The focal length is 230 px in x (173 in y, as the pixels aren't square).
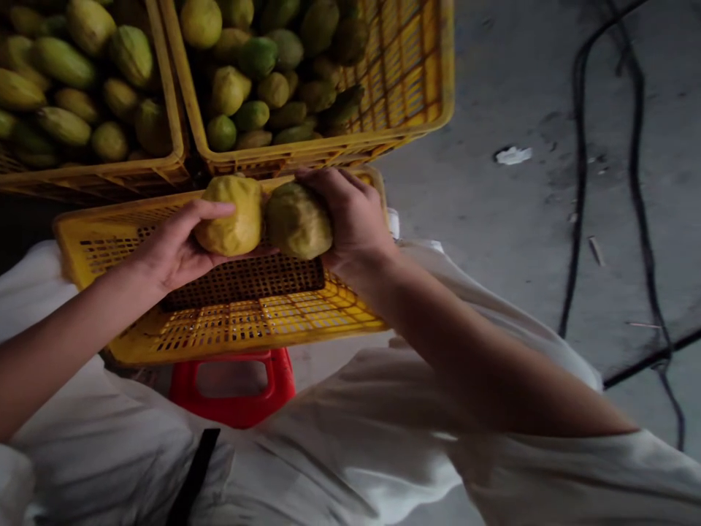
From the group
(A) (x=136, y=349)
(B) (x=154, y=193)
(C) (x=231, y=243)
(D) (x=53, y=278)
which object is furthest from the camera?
(B) (x=154, y=193)

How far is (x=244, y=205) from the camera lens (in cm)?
16.1

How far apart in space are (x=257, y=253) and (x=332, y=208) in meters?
0.090

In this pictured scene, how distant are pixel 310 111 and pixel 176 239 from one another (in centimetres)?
49.9

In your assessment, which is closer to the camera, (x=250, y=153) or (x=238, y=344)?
(x=250, y=153)

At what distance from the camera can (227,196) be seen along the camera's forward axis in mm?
153

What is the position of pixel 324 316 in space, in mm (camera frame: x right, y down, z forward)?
(-44, 139, 483)

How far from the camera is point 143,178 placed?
0.979 ft

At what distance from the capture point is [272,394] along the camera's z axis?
0.446 m

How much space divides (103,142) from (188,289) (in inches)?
17.35

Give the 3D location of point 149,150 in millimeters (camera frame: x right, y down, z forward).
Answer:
(-285, -240, 262)

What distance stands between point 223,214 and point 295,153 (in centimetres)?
24.9

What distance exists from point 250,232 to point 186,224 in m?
0.052

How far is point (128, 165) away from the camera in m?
0.221

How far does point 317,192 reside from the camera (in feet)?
0.573

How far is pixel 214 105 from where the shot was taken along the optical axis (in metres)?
0.341

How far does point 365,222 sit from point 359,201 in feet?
0.064

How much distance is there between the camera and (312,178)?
172 mm

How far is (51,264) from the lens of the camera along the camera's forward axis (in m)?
0.191

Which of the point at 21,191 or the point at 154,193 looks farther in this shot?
the point at 154,193

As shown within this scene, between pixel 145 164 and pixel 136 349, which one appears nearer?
pixel 145 164

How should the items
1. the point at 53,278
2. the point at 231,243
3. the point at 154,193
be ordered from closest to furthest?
the point at 231,243 → the point at 53,278 → the point at 154,193

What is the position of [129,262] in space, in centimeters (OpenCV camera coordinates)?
(-15.7, -0.1, 12.4)
